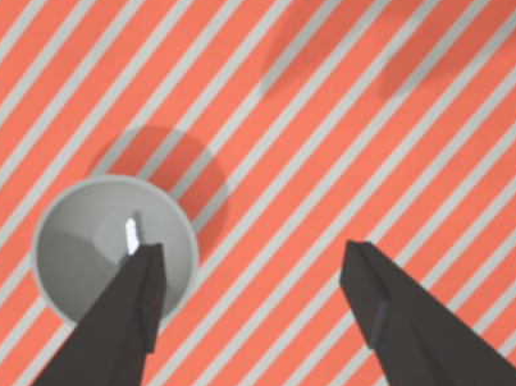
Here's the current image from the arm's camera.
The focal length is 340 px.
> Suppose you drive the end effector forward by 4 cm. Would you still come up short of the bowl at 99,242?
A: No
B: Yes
B
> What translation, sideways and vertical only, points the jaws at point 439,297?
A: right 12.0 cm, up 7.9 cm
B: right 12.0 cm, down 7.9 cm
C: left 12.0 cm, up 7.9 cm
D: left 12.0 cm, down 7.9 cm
B
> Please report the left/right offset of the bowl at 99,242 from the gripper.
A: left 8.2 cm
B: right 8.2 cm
A
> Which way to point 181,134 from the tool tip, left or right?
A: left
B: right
A
